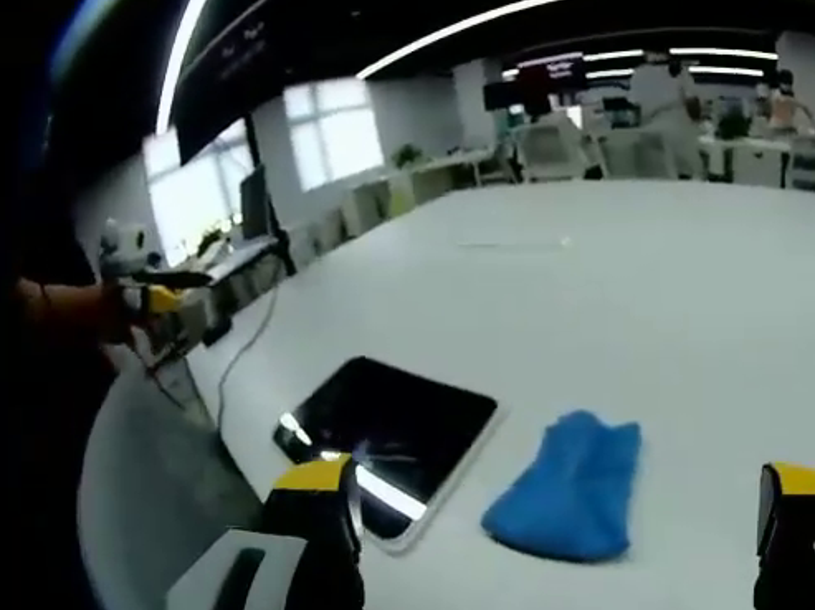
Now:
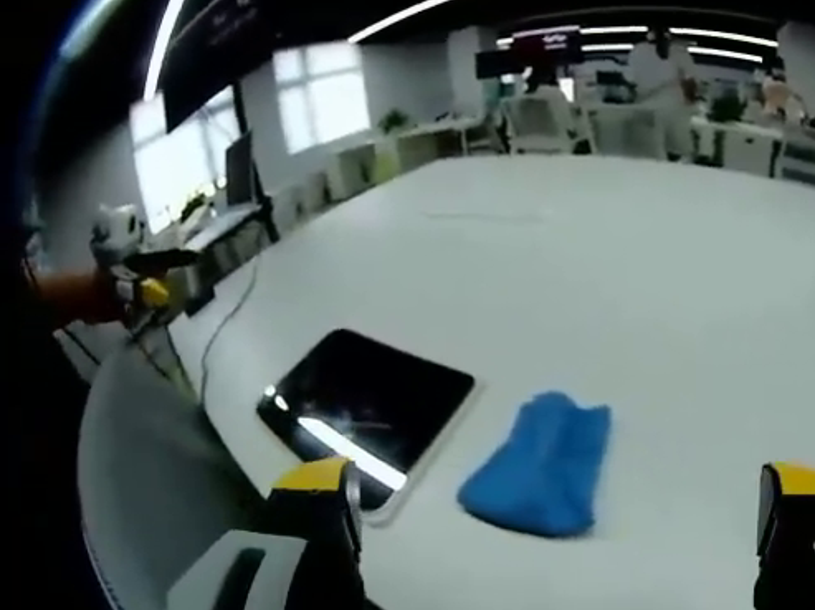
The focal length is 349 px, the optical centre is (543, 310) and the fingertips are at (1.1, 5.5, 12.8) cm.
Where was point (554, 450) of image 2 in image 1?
[583, 471]
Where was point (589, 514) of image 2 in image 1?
[623, 537]
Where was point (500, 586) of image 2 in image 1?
out of view
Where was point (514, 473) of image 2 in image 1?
[542, 497]
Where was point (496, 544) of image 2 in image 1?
[524, 571]
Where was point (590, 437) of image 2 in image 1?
[620, 456]
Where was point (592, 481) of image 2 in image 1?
[624, 502]
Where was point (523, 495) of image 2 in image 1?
[551, 519]
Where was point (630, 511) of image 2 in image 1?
[665, 532]
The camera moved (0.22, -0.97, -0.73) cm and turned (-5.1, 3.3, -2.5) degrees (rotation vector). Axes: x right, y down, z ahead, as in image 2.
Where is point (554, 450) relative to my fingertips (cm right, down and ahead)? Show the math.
Match in image 1: (583, 471)
Lens distortion: too large to triangulate
Depth ≈ 22.9 cm
Right of the camera ≈ 0.8 cm
Down from the camera ≈ 9.8 cm
Offset = (right, down, depth) - fingertips = (0.8, 9.8, 22.9) - (1.1, 5.5, 12.8) = (-0.3, 4.3, 10.1) cm
If I closed now, would that point be between the fingertips? no
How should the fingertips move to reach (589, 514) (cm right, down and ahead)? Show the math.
Match in image 1: (623, 537)
Lens distortion: too large to triangulate
Depth ≈ 19.1 cm
Right of the camera ≈ 2.9 cm
Down from the camera ≈ 12.8 cm
Offset = (right, down, depth) - fingertips = (2.9, 12.8, 19.1) - (1.1, 5.5, 12.8) = (1.8, 7.3, 6.3) cm
If I closed now, would that point be between the fingertips? no
